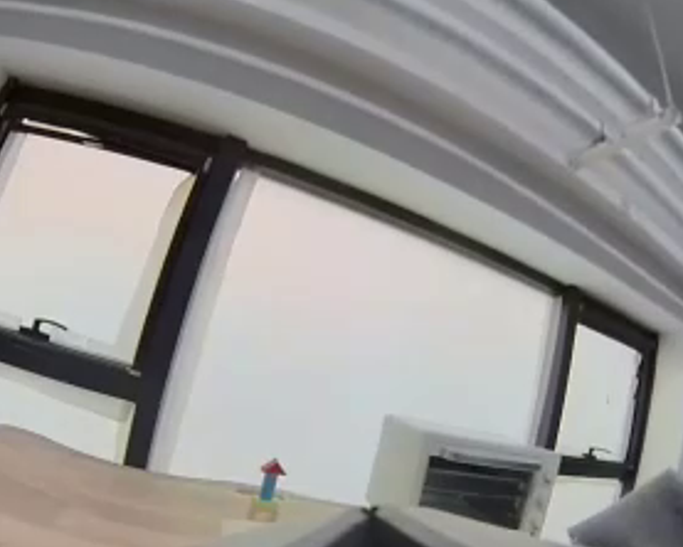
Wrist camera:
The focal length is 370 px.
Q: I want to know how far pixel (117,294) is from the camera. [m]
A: About 1.158 metres
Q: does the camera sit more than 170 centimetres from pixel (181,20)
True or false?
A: False
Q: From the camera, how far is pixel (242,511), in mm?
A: About 682 millimetres
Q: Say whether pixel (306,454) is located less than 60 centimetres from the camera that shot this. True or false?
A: False
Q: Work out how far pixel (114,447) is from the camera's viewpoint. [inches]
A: About 39.7 inches
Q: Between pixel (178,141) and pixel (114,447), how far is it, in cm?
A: About 105.7 centimetres
